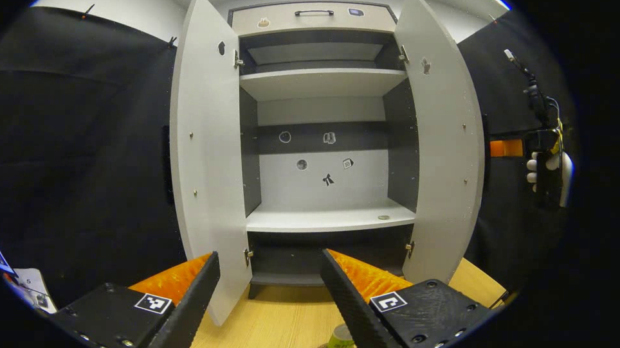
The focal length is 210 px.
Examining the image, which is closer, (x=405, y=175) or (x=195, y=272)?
(x=195, y=272)

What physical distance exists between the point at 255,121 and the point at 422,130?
0.529 metres

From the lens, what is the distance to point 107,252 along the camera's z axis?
0.486 meters

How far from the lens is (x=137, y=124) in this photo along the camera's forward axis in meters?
0.664

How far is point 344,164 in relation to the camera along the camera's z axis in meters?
0.733

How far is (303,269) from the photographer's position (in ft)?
1.886

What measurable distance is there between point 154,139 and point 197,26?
79.8cm

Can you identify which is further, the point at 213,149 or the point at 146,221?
the point at 146,221

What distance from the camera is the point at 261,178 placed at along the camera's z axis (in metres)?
0.729

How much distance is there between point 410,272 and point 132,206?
3.586 feet

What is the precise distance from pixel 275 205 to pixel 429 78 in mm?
648

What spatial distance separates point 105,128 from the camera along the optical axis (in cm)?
50.4

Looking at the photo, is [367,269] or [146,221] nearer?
[367,269]

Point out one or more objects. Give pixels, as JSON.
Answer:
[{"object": "wooden table", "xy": [271, 334]}]

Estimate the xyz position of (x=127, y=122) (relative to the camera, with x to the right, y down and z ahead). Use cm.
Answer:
(-78.8, -25.1, 60.7)

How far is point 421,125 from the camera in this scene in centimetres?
45.4

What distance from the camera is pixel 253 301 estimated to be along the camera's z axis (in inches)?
20.60

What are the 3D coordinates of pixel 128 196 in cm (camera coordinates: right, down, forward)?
(-77.9, 12.8, 63.4)
